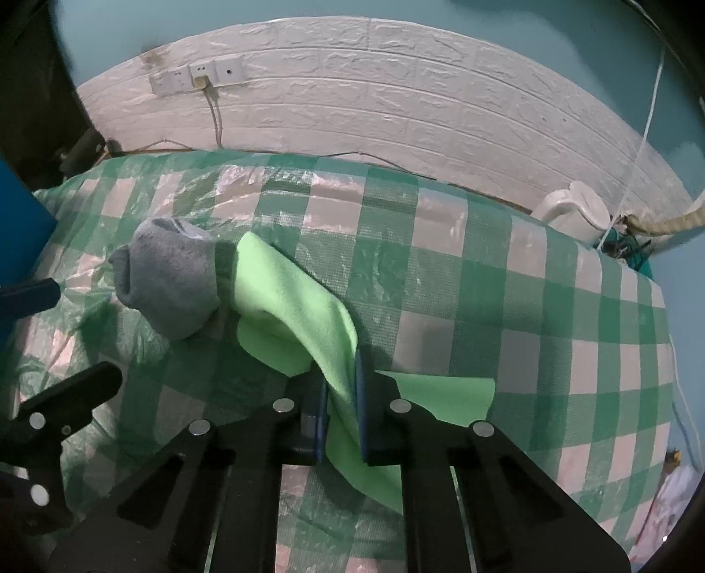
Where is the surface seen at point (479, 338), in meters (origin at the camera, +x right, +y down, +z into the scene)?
(0.073, 0.028, 0.129)

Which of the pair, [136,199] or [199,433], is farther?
[136,199]

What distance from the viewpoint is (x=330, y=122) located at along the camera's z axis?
55.8 cm

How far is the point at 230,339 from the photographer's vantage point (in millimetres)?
131

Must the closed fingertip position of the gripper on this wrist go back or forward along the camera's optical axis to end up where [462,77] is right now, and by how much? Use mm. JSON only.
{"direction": "forward", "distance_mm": 239}

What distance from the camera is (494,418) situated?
0.12m

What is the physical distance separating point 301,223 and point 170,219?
0.07 metres

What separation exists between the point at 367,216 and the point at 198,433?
12.7cm

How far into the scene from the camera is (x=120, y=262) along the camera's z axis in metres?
0.09

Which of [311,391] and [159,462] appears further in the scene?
[311,391]

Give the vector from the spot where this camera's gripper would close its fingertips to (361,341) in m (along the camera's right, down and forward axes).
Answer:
(0.009, -0.009, 0.001)

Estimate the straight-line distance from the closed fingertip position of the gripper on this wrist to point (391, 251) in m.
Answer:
0.06

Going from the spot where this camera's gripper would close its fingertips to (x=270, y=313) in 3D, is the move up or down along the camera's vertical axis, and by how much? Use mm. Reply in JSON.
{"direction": "up", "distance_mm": 24}

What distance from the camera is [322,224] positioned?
0.14m

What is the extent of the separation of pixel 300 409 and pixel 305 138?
68.3 centimetres

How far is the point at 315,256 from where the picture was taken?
0.464ft

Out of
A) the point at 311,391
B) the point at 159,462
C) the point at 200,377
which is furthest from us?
the point at 200,377

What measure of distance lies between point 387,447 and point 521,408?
10.3 cm

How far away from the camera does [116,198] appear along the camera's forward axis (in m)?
0.15

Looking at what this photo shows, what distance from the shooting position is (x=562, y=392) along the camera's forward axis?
11.5cm

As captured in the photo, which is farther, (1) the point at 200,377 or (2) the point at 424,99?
(2) the point at 424,99

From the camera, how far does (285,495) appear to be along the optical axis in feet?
0.33

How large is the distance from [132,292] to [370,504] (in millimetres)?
146

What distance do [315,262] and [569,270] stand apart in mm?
163

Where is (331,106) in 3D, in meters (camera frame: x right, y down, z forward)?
(-0.023, -0.403, 0.516)

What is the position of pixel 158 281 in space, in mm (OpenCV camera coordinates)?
(-82, -2, 102)

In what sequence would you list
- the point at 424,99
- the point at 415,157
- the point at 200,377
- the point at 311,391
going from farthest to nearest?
the point at 415,157, the point at 424,99, the point at 200,377, the point at 311,391
